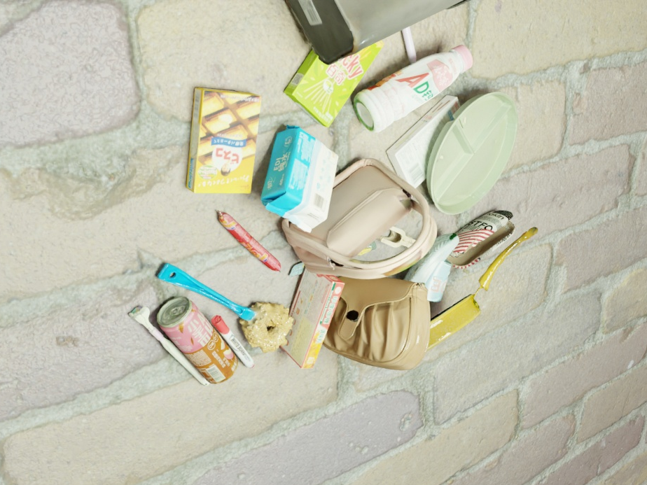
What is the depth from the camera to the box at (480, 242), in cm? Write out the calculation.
Edges: (447, 260), (511, 212)
Real size across the line of sight ≈ 15.5 cm
Size in the image = √((511 - 447)² + (260 - 212)²) = 80 px
Focal length ≈ 640 px
Distance = focal length × real size / size in the image = 640 × 15.5 / 80 = 124.0 cm
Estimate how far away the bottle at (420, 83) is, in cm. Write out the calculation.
Edges: (358, 118), (469, 50)
Real size across the line of sight ≈ 20.2 cm
Size in the image = √((469 - 358)² + (118 - 50)²) = 130 px
Distance = focal length × real size / size in the image = 640 × 20.2 / 130 = 99.4 cm
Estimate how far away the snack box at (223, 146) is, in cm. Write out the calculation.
Edges: (228, 90), (219, 193)
Real size across the line of sight ≈ 14.2 cm
Size in the image = √((228 - 219)² + (193 - 90)²) = 103 px
Distance = focal length × real size / size in the image = 640 × 14.2 / 103 = 88.2 cm
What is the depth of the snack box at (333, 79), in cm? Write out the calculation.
Edges: (380, 41), (324, 126)
Real size across the line of sight ≈ 15.1 cm
Size in the image = √((380 - 324)² + (126 - 41)²) = 102 px
Distance = focal length × real size / size in the image = 640 × 15.1 / 102 = 94.7 cm
